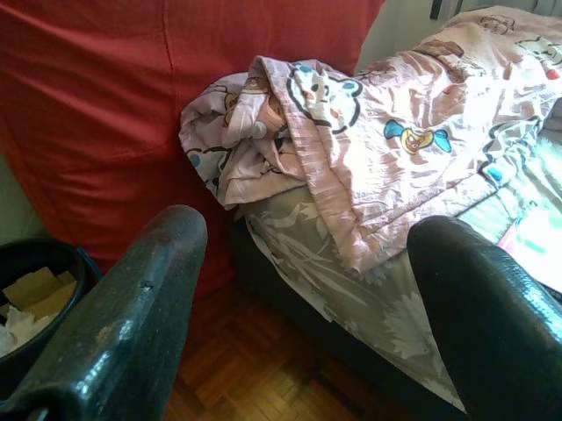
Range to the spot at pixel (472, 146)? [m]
0.634 metres

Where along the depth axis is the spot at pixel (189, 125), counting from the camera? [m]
0.713 metres

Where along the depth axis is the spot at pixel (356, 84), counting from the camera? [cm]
71.7 centimetres

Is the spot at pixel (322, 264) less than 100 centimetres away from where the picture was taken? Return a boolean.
true

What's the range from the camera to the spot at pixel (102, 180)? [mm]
658 millimetres

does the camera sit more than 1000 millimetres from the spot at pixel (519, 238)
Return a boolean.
false

